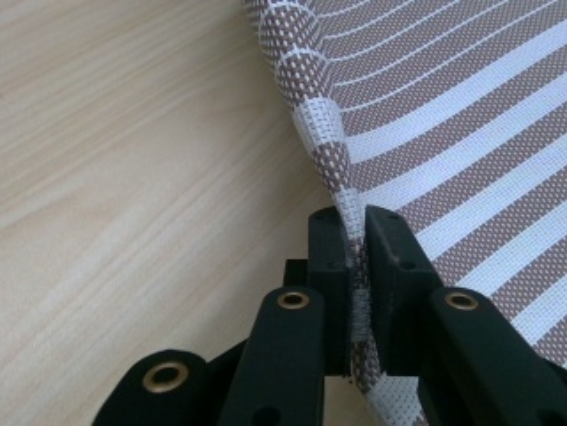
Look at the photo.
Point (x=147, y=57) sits 195 millimeters from the camera.
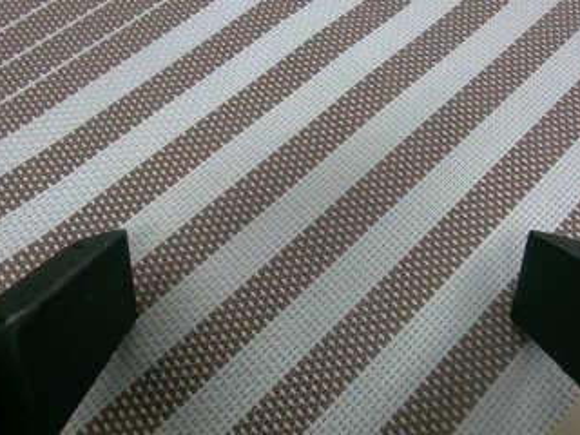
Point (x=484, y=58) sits 129 millimeters from the camera.
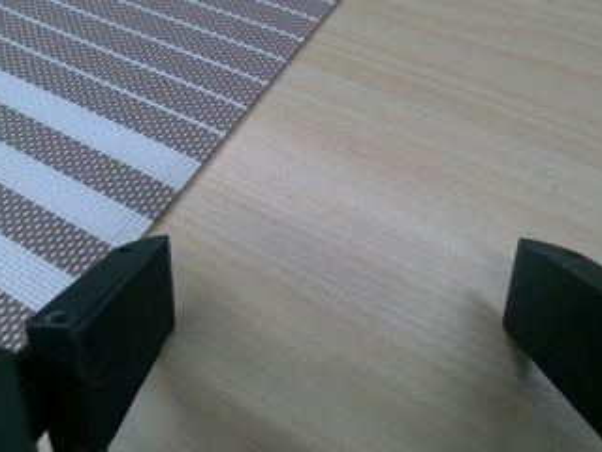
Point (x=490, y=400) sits 96 millimeters from the camera.
